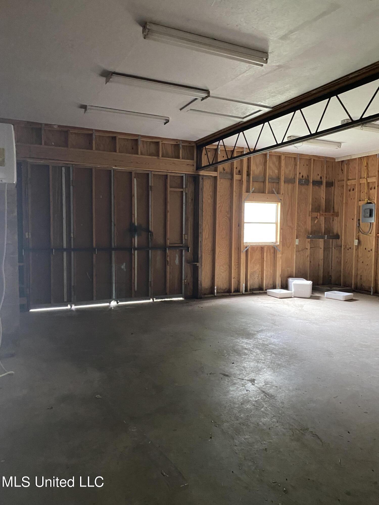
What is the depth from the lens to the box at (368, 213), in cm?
816.2
